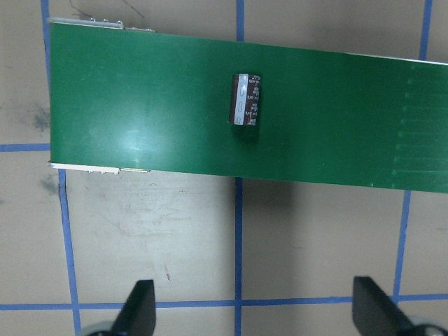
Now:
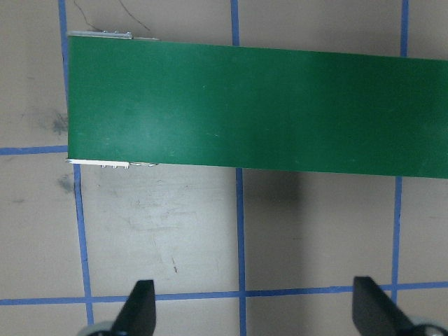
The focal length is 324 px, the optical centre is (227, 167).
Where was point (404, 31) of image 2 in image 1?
[424, 28]
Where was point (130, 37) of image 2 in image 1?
[121, 27]
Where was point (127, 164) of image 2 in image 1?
[116, 170]
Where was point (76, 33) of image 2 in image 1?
[59, 21]
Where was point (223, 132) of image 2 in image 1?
[223, 137]
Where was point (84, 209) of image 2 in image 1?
[70, 212]
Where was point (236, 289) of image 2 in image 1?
[232, 298]
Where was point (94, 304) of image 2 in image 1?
[81, 310]
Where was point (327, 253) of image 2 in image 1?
[328, 262]
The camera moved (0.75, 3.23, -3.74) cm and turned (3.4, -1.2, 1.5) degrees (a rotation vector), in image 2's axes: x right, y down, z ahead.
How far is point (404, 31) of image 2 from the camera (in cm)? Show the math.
Same point in image 1: (424, 28)
Lens distortion: small
With the camera's turn undone = (424, 28) rotated by (-3.4, 1.2, -1.5) degrees = (425, 44)
Shift in x = 425 - 404 = 21 px
Pixels from centre = 425 - 227 = 198 px
Depth = (focal length * move right - pixels from centre * move ahead) / shift = (324 * 0.75 - 198 * (-3.74)) / 21 = (243 - (-740.52)) / 21 = 983.52 / 21 = 46.8 cm
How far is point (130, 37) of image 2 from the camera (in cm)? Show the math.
Same point in image 1: (121, 27)
Lens distortion: small
With the camera's turn undone = (121, 27) rotated by (-3.4, 1.2, -1.5) degrees = (128, 53)
Shift in y = 53 - 37 = 16 px
Pixels from centre = 53 - 167 = -114 px
Depth = (focal length * move down - pixels from centre * move ahead) / shift = (324 * 3.23 - (-114) * (-3.74)) / 16 = (1046.52 - 426.36) / 16 = 620.16 / 16 = 38.8 cm
